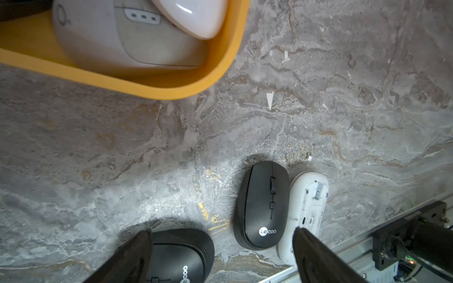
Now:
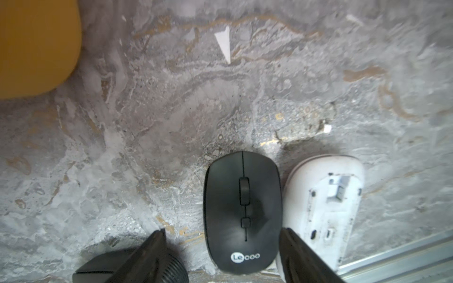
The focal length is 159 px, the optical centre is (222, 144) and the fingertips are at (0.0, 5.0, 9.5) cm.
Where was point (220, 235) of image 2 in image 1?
[255, 213]
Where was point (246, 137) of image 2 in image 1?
[269, 154]
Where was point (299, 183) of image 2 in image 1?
[299, 185]
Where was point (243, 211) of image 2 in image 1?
[271, 198]
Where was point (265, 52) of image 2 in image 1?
[287, 109]
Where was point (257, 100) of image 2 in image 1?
[279, 134]
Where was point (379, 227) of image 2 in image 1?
[329, 228]
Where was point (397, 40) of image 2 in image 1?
[340, 121]
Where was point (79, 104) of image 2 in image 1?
[176, 108]
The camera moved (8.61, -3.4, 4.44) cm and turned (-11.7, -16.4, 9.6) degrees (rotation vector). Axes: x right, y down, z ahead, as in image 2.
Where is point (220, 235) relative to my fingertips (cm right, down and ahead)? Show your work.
Match in image 1: (255, 213)
Lens distortion: small
Corrected for the turn = (255, 213) rotated by (11.7, 16.4, -9.6) degrees = (312, 172)
Shift in x = 312 - 220 = 92 px
Pixels from centre = 312 - 222 = 90 px
Depth = (focal length × move right - pixels from centre × move ahead) / shift = (159 × 8.61 - 90 × 4.44) / 92 = (1368.99 - 399.6) / 92 = 969.39 / 92 = 10.5 cm
Right of the camera ≈ -0.1 cm
Down from the camera ≈ 5.6 cm
Offset = (right, down, depth) - fingertips = (-0.1, 5.6, 10.5) - (0.0, 5.0, 9.5) = (-0.1, 0.6, 1.0) cm
Between the fingers? maybe
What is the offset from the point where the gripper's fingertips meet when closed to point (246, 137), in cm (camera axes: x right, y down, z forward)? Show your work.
Match in image 1: (269, 154)
Lens distortion: small
Corrected for the turn = (269, 154) rotated by (11.7, 16.4, -9.6) degrees = (324, 107)
Shift in x = 324 - 246 = 78 px
Pixels from centre = 324 - 222 = 102 px
Depth = (focal length × move right - pixels from centre × move ahead) / shift = (159 × 8.61 - 102 × 4.44) / 78 = (1368.99 - 452.88) / 78 = 916.11 / 78 = 11.7 cm
Right of the camera = (x - centre x) × depth / focal length = (246 - 222) × 11.7 / 159 = 1.8 cm
Down from the camera = (y - centre y) × depth / focal length = (137 - 144) × 11.7 / 159 = -0.5 cm
Offset = (right, down, depth) - fingertips = (1.8, -0.5, 11.7) - (0.0, 5.0, 9.5) = (1.8, -5.5, 2.2) cm
Between the fingers? no
